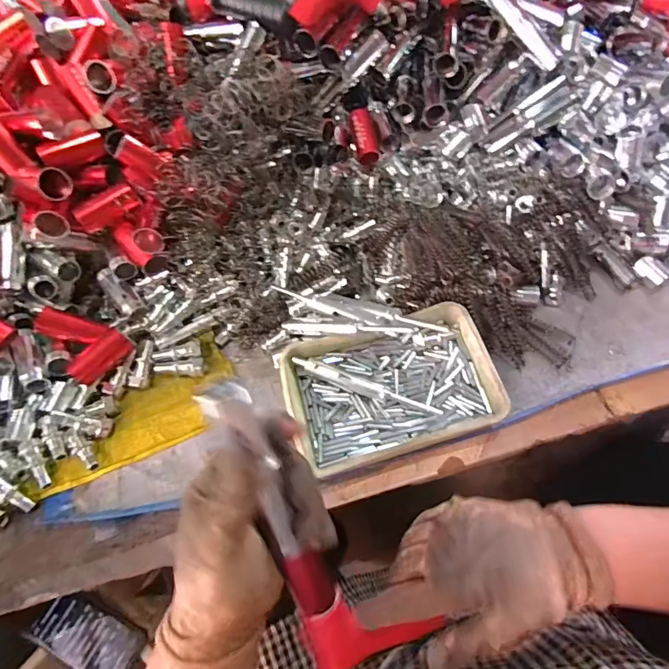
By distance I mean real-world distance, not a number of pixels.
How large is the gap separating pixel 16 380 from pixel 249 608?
1.199 ft

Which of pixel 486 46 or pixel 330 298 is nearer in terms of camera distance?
pixel 330 298

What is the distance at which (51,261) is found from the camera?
507 millimetres

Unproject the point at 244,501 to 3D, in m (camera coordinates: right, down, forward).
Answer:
(-0.048, 0.093, 0.249)

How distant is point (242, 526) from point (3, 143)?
46.5cm

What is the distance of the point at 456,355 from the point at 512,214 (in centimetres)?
18.7

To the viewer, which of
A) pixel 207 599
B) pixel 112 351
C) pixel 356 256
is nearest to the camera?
pixel 207 599

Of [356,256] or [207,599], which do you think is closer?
[207,599]

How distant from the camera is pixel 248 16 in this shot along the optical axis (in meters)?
0.56

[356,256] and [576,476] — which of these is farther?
[576,476]

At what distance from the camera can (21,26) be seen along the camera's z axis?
544mm

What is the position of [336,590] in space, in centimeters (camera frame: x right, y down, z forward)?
(0.4, 18.6, 31.9)

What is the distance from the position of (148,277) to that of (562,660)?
0.52 metres

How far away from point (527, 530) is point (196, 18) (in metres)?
0.70

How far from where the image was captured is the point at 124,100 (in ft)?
1.70

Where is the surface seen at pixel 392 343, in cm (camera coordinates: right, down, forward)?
(6.6, 1.0, 47.6)

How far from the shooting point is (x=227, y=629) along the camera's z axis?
25.1cm

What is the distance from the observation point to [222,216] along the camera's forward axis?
20.49 inches

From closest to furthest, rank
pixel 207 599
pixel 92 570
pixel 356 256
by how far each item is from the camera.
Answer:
pixel 207 599, pixel 92 570, pixel 356 256

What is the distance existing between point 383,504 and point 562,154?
595 mm

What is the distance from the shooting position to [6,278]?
1.607 ft

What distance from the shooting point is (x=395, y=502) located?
76.7cm

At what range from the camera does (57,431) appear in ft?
1.55
